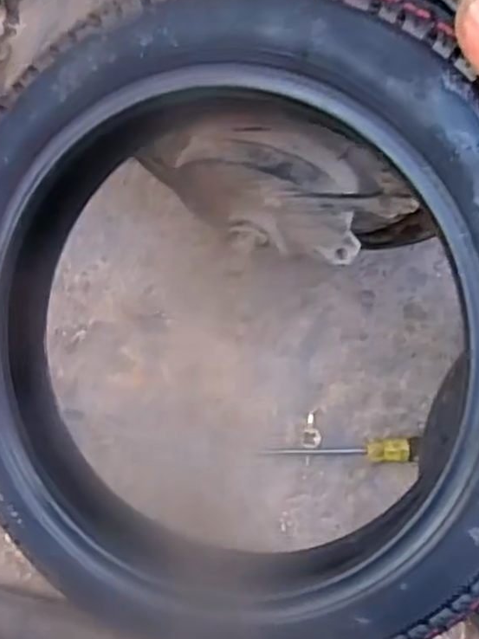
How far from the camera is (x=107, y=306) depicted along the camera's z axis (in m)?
0.62

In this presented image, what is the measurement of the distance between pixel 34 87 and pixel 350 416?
0.38 meters

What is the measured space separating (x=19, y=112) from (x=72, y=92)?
0.03 metres

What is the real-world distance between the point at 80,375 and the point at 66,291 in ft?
0.26

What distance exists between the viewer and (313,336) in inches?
24.56

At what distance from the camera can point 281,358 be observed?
2.019 ft

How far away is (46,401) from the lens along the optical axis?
419 mm

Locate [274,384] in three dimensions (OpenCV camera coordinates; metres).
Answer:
(0.030, 0.063, 0.610)

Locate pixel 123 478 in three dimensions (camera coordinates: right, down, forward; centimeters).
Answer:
(-10.9, 15.0, 60.0)

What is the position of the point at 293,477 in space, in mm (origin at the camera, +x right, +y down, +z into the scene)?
(47, 145, 593)

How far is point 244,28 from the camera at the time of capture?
31.1cm

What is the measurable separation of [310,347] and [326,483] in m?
0.12

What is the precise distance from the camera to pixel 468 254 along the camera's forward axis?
0.972 ft

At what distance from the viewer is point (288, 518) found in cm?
58.9

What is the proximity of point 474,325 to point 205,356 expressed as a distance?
35.3cm

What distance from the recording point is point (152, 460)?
1.993 feet

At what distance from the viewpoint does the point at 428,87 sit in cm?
29.2
